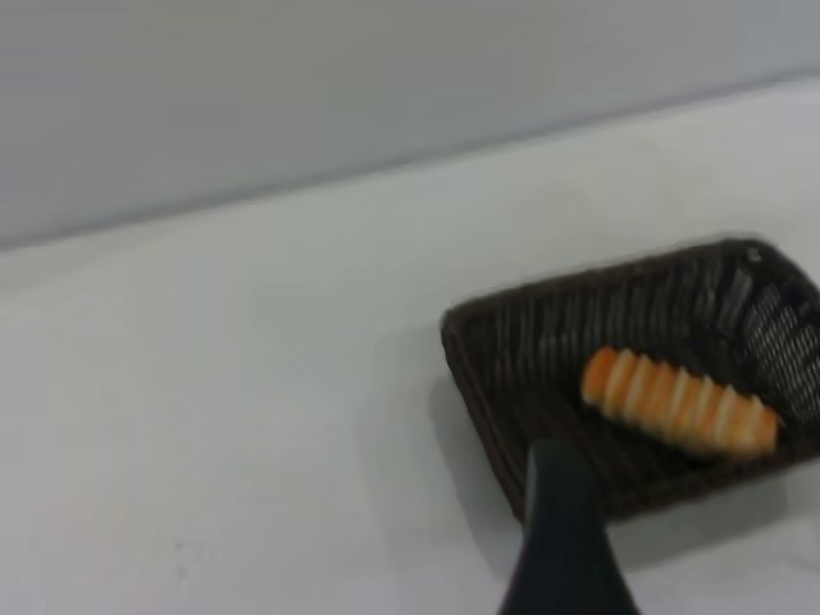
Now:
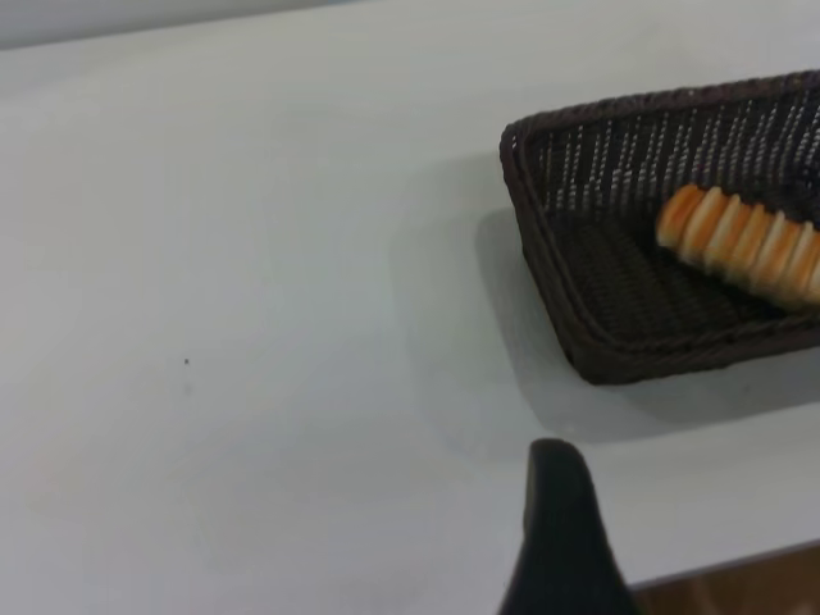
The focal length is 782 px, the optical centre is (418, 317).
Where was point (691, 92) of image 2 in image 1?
[598, 272]
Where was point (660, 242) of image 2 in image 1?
[585, 401]
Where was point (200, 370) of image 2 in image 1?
[183, 555]
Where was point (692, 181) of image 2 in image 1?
[608, 341]
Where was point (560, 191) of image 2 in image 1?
[496, 362]
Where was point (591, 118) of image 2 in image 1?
[515, 300]
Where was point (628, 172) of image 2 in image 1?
[552, 339]
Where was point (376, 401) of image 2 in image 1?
[346, 571]
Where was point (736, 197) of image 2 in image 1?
[644, 356]
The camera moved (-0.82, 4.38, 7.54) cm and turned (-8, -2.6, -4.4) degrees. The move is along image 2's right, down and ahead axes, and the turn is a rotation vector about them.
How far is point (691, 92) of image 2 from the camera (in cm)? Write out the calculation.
Match in image 1: (598, 272)
Lens distortion: small
Without the rotation = (598, 272) rotated by (8, 2.6, 4.4) degrees = (646, 176)
Shift in y = 176 − 92 = 84 px
Pixels from centre = 176 − 317 = -141 px
Depth = (focal length × move down − pixels from centre × move ahead) / shift = (782 × 4.38 − (-141) × 7.54) / 84 = (3425.16 − (-1063.14)) / 84 = 4488.3 / 84 = 53.4 cm
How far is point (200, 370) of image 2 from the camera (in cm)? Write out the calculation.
Match in image 1: (183, 555)
Lens distortion: small
Without the rotation = (183, 555) rotated by (8, 2.6, 4.4) degrees = (215, 421)
Shift in y = 421 − 370 = 51 px
Pixels from centre = 421 − 317 = 104 px
Depth = (focal length × move down − pixels from centre × move ahead) / shift = (782 × 4.38 − 104 × 7.54) / 51 = (3425.16 − 784.16) / 51 = 2641 / 51 = 51.8 cm
